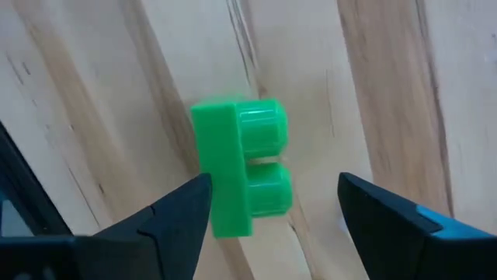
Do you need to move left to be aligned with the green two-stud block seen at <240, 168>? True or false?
true
